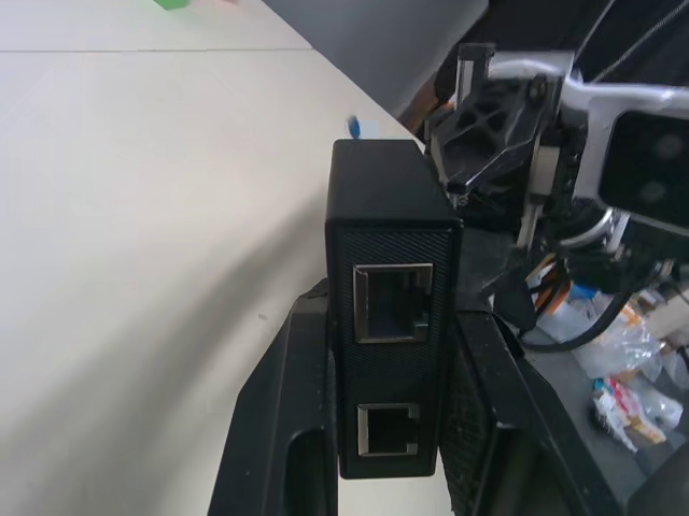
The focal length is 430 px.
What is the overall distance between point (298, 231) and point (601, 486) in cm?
27.3

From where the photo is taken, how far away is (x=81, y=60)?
289 mm

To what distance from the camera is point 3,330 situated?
159mm

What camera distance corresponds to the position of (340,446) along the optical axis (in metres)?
0.08

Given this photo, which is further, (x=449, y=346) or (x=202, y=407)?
(x=202, y=407)

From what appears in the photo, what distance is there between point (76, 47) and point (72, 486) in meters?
0.29

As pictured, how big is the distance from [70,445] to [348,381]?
13.1 centimetres

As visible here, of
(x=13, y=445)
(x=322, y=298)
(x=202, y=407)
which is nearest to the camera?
(x=322, y=298)

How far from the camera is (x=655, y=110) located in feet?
0.45

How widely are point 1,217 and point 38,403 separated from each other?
0.09 m

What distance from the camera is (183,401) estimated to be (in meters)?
0.18

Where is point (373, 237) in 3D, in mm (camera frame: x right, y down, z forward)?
(4, -4, 67)

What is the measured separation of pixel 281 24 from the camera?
63.6 centimetres

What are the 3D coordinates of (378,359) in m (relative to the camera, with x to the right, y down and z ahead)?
(0.006, 0.017, 0.074)

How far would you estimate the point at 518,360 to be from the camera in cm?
6.9

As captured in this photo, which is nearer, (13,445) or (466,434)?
(466,434)

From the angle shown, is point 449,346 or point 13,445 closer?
point 449,346

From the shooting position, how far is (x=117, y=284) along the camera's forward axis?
200mm

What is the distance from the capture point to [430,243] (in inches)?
2.60

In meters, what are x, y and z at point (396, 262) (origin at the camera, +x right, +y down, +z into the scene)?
(0.008, 0.001, 0.068)

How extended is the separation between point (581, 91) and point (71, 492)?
22.2cm

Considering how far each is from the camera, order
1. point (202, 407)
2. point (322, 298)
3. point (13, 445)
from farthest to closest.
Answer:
point (202, 407)
point (13, 445)
point (322, 298)

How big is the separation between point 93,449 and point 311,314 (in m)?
0.13
